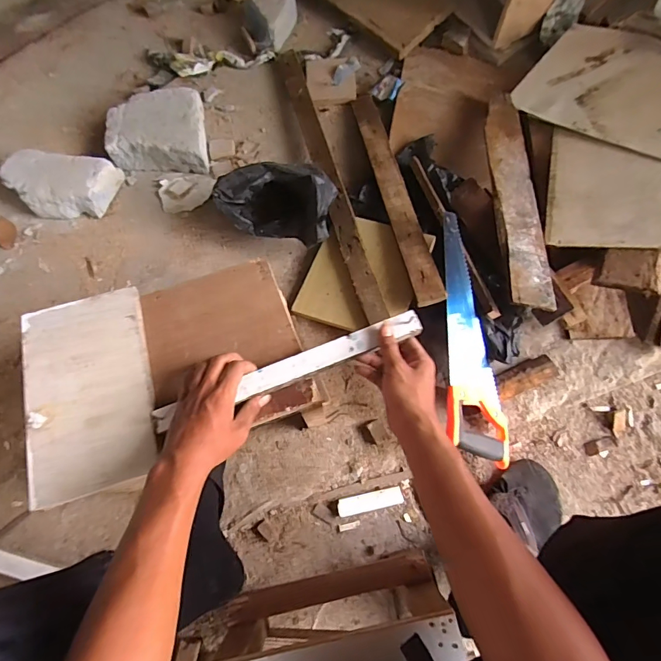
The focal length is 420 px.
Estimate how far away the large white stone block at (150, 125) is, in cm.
90.9
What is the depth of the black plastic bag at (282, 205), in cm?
80.8
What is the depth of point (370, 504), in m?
0.71
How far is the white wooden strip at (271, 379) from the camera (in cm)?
51.7
